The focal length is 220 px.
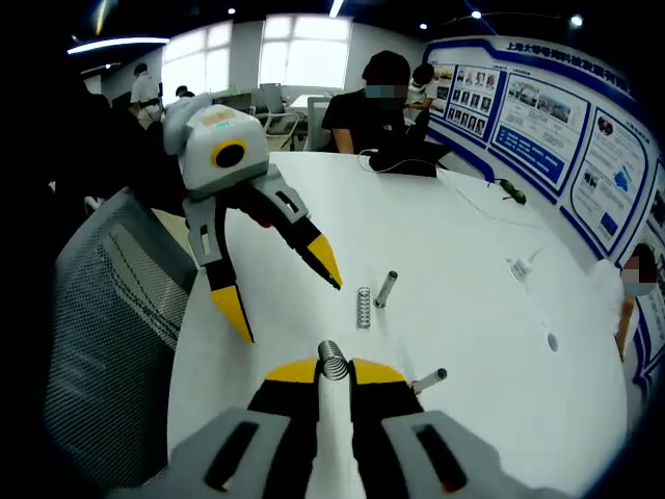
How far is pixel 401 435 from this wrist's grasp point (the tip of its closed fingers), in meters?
0.084

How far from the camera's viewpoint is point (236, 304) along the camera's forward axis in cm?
15.0

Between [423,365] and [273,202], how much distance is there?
0.234 metres

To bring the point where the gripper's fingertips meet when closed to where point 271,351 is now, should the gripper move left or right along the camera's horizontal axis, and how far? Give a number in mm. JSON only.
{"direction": "left", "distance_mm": 72}

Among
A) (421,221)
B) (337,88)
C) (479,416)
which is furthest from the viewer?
(337,88)

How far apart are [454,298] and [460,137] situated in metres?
3.271

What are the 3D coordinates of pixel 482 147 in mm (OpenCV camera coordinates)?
(1886, -1410, 2090)

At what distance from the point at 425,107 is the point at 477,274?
2218 millimetres

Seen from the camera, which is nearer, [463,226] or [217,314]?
[217,314]

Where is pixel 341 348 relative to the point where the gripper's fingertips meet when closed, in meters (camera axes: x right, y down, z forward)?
(0.002, 0.039, 0.099)

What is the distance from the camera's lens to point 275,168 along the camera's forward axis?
190 millimetres

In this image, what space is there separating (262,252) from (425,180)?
1.720 feet

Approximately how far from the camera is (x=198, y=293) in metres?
0.246

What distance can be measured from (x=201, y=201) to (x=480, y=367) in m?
0.360

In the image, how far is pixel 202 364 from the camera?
0.603 feet

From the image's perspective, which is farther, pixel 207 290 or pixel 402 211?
pixel 402 211

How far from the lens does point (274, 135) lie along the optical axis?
5.969 ft

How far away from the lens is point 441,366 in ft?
0.703

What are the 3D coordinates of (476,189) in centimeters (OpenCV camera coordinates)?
(49.9, -23.8, 63.7)

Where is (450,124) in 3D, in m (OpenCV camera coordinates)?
(1.795, -2.079, 2.632)

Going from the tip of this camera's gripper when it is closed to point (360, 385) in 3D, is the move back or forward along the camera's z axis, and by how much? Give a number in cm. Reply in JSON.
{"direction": "back", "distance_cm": 4.9}

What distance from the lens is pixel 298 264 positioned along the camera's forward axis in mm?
304

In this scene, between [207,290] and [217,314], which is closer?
[217,314]

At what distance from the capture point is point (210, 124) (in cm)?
11.1

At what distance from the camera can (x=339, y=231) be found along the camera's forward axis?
36.7 cm

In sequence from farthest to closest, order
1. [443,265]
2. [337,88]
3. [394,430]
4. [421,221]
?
1. [337,88]
2. [421,221]
3. [443,265]
4. [394,430]

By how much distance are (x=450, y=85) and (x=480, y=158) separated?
148.2 cm
